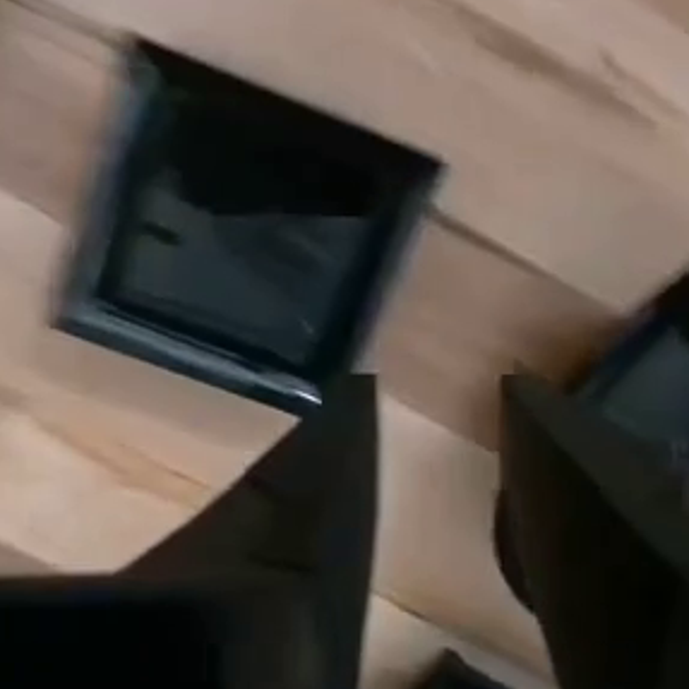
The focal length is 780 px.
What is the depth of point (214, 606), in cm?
3.5
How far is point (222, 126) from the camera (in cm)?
15.3
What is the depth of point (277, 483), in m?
0.072
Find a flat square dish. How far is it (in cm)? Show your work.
Pixel: (241, 248)
Edge pixels: (94, 181), (388, 293)
Apparent span = √((388 − 94)² + (293 − 181)²) = 315 px
Real span ≈ 6.5 cm
Depth = focal length × real span / apparent span = 780 × 6.5 / 315 = 16.1 cm
